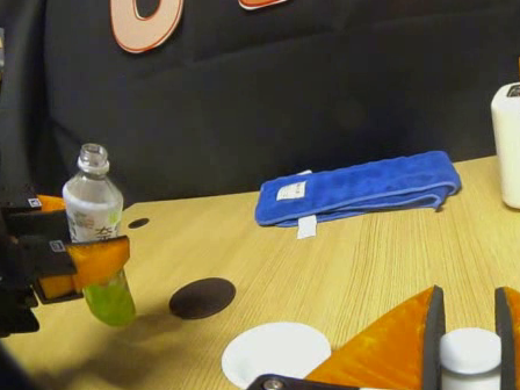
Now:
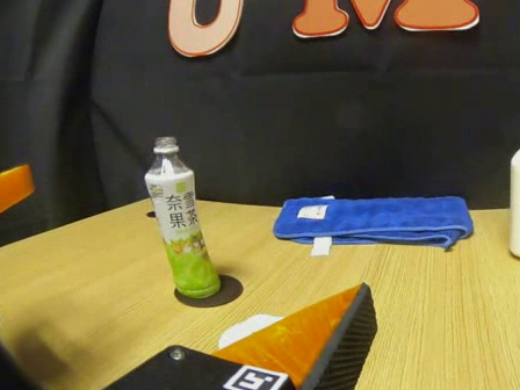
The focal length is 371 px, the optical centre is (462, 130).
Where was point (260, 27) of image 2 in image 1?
[205, 7]
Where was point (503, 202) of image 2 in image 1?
[488, 150]
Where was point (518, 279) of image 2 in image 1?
[518, 233]
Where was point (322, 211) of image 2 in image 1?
[301, 189]
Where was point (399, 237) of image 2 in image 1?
[386, 203]
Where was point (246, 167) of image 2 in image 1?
[217, 155]
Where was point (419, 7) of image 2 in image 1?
out of view
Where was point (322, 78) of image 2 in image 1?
[277, 48]
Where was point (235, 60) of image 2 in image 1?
[184, 47]
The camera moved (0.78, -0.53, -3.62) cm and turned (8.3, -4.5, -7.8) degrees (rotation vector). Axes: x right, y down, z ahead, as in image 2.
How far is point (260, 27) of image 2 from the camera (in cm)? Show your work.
Same point in image 1: (205, 7)
Lens distortion: too large to triangulate
Depth by eye: about 66.8 cm
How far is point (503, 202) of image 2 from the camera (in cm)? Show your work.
Same point in image 1: (488, 150)
Lens distortion: too large to triangulate
Depth by eye: about 73.7 cm
